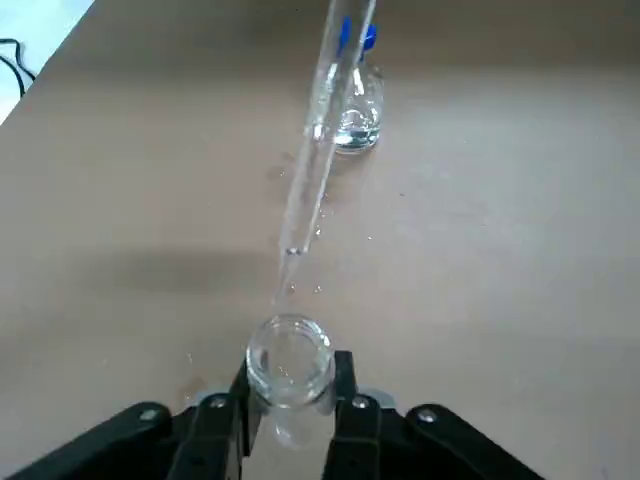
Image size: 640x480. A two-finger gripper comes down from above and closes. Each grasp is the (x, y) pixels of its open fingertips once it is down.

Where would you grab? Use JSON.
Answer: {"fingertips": [[302, 69], [395, 54]]}

